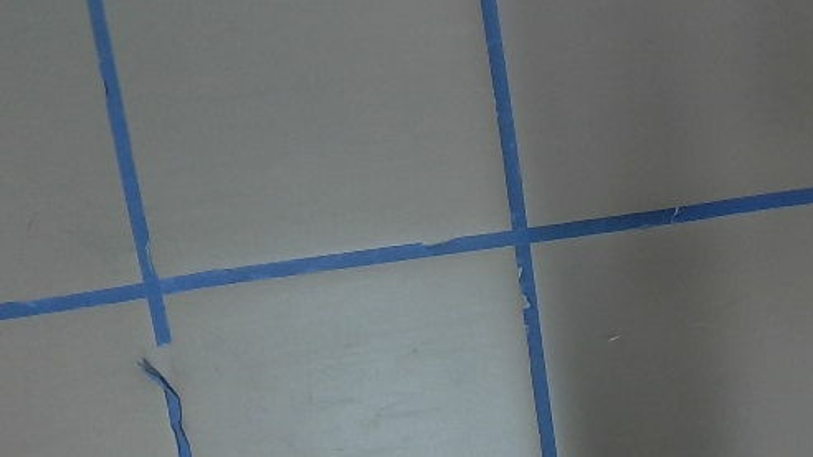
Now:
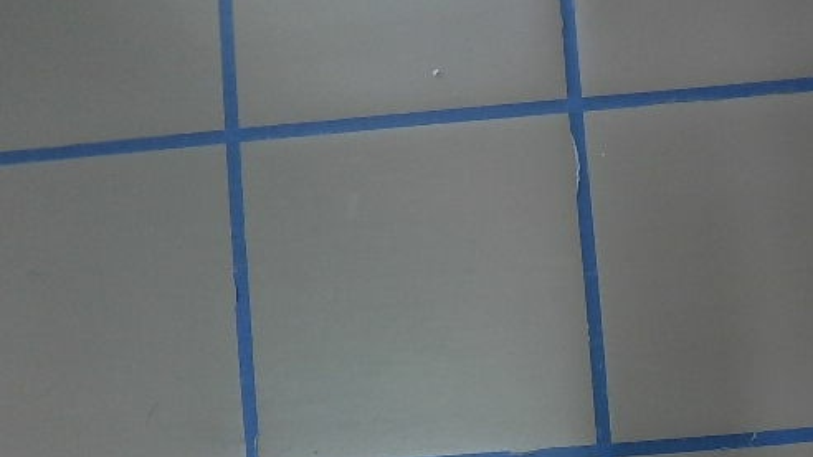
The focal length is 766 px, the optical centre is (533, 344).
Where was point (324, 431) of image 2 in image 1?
[220, 232]
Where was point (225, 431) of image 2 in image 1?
[113, 239]
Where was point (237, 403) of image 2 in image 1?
[121, 208]
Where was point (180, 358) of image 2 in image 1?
[53, 162]
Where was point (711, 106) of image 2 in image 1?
out of view
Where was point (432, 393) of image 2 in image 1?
[332, 185]
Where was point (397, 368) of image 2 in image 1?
[292, 160]
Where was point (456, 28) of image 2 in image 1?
out of view
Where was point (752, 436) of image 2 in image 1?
[674, 211]
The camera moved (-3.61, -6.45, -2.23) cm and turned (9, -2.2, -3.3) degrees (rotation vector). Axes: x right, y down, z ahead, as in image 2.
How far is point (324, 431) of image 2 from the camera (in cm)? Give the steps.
In image 1: (220, 232)
Lens distortion: small
Without the rotation = (220, 232) rotated by (-9, 2.2, 3.3) degrees = (261, 337)
Disparity in y = 337 - 431 = -94 px
Pixels from centre = 337 - 344 = -7 px
Depth = (focal length · move down - pixels from centre · move ahead) / disparity = (766 · (-6.45) - (-7) · (-2.23)) / (-94) = (-4940.7 - 15.61) / (-94) = -4956.31 / (-94) = 52.7 cm
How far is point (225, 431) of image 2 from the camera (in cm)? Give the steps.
In image 1: (113, 239)
Lens distortion: small
Without the rotation = (113, 239) rotated by (-9, 2.2, 3.3) degrees = (158, 338)
Disparity in y = 338 - 431 = -93 px
Pixels from centre = 338 - 344 = -6 px
Depth = (focal length · move down - pixels from centre · move ahead) / disparity = (766 · (-6.45) - (-6) · (-2.23)) / (-93) = (-4940.7 - 13.38) / (-93) = -4954.08 / (-93) = 53.3 cm
